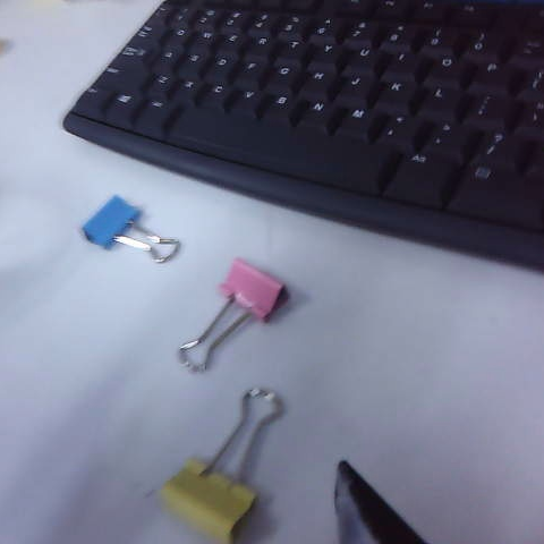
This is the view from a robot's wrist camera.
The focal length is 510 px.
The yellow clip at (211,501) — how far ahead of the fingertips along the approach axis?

0.035 meters

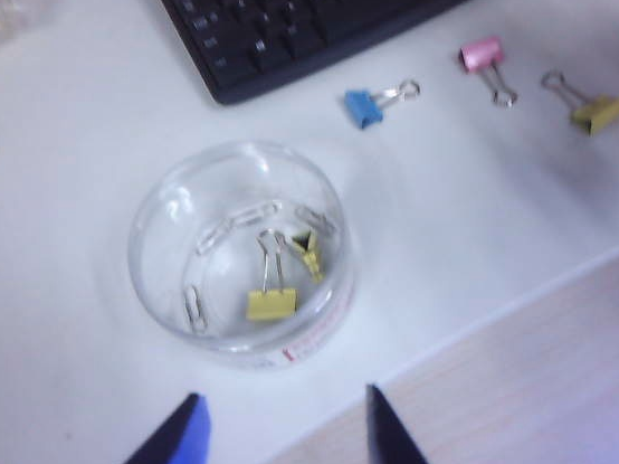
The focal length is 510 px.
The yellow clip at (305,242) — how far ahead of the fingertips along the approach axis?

0.162 meters

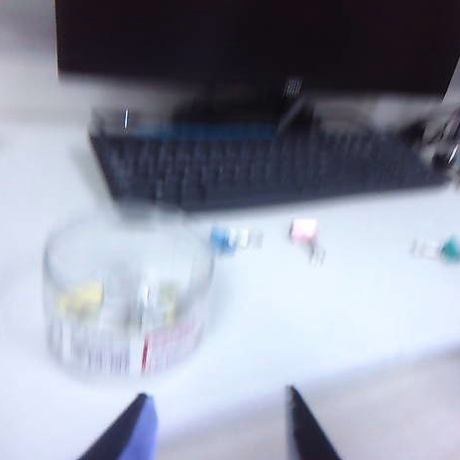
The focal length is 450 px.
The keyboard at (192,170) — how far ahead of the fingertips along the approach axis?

0.368 meters

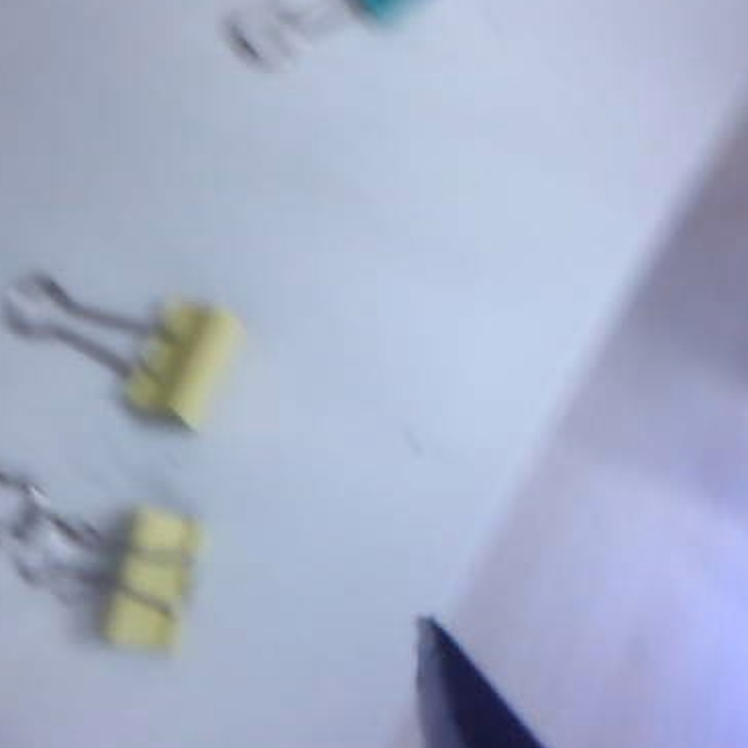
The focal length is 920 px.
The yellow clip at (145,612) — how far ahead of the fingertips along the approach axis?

0.066 meters

